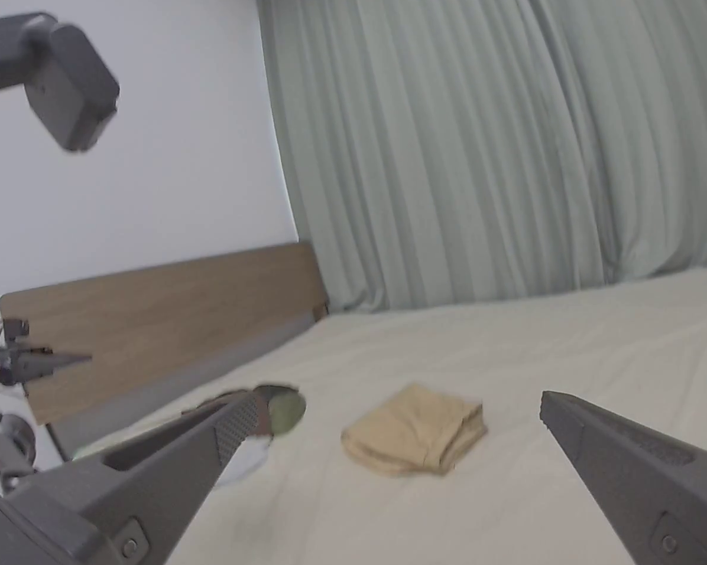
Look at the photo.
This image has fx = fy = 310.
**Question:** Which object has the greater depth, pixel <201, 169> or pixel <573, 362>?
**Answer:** pixel <201, 169>

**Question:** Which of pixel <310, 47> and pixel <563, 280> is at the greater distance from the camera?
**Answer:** pixel <310, 47>

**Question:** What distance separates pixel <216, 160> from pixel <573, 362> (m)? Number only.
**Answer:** 1.7

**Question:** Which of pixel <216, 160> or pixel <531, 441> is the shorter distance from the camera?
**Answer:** pixel <531, 441>

